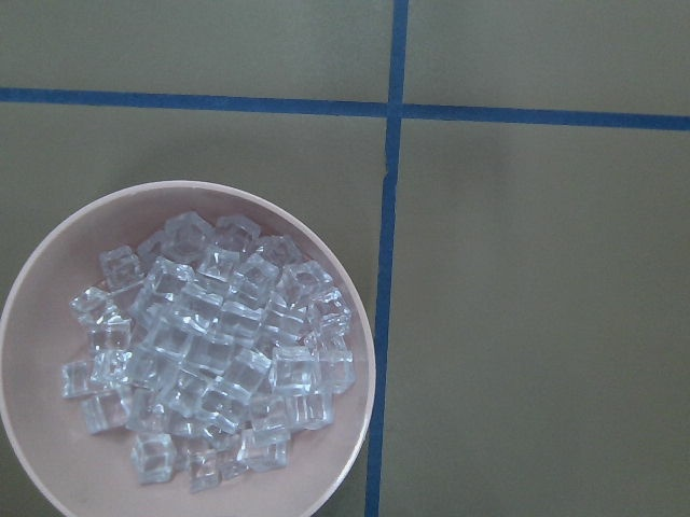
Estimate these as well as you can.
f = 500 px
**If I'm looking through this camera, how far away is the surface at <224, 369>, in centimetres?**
29.8 centimetres.

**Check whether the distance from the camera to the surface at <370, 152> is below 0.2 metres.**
No.

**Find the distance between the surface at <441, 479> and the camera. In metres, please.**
0.358 metres.

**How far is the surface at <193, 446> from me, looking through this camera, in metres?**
0.313 metres.

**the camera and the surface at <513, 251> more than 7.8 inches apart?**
Yes.

